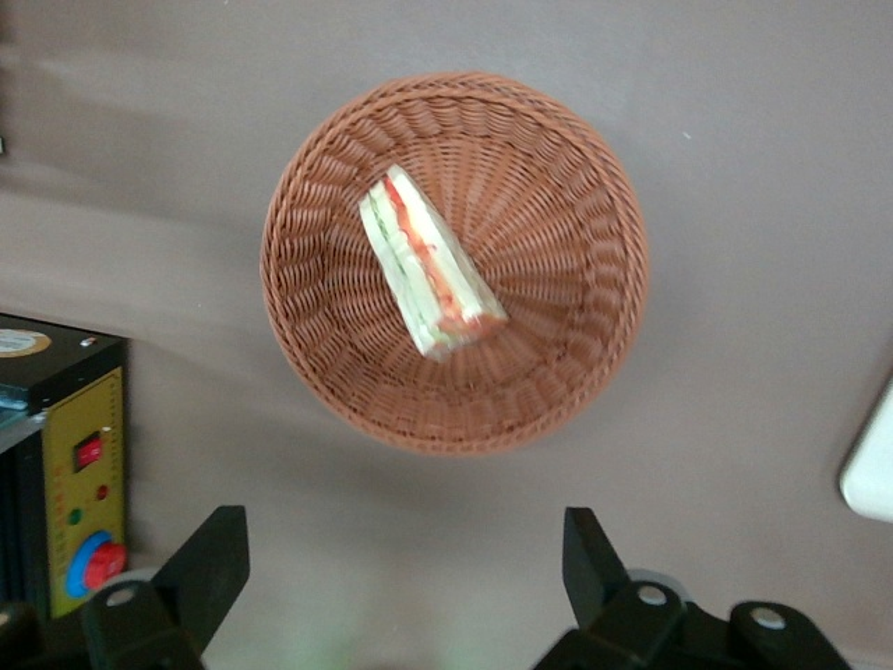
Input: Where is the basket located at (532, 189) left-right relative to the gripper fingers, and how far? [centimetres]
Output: Approximately 8 cm right.
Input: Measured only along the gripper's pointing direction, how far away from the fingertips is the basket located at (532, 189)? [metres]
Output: 0.29 m along the approach axis.
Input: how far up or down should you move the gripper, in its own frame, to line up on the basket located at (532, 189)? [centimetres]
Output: Shift 13 cm up.
